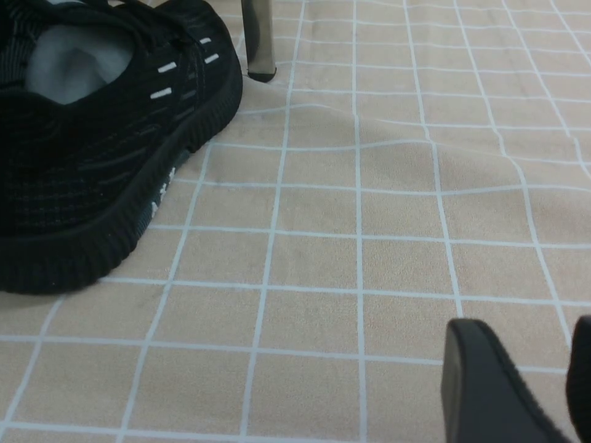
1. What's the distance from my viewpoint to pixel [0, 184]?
10.8 inches
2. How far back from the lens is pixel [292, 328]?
10.7 inches
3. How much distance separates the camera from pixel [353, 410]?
9.4 inches
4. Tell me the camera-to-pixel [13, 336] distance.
10.9 inches
